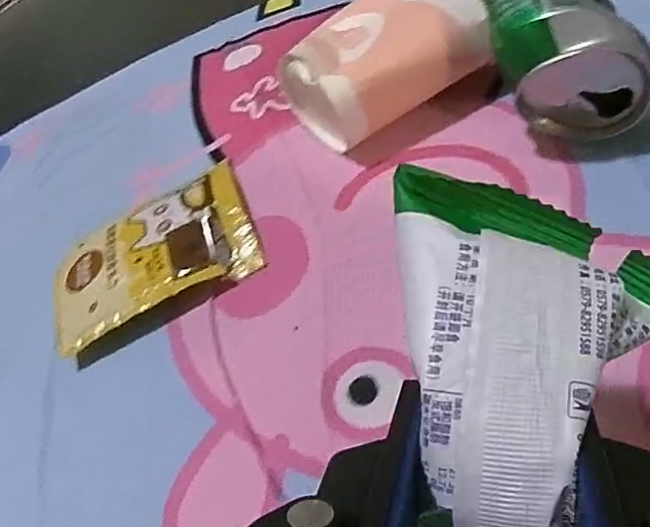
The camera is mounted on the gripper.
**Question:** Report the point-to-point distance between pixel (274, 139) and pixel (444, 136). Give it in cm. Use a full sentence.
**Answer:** The real-world distance between pixel (274, 139) and pixel (444, 136) is approximately 8.4 centimetres.

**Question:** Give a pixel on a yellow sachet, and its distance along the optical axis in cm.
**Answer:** (156, 260), 24.7 centimetres

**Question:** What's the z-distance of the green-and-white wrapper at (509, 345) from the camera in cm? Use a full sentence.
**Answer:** The distance from the camera to the green-and-white wrapper at (509, 345) comes out to 9.4 centimetres.

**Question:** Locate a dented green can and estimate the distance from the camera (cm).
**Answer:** (569, 36), 18.3 centimetres

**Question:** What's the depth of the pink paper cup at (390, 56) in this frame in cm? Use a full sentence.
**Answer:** The pink paper cup at (390, 56) appears at a camera distance of 23.8 centimetres.

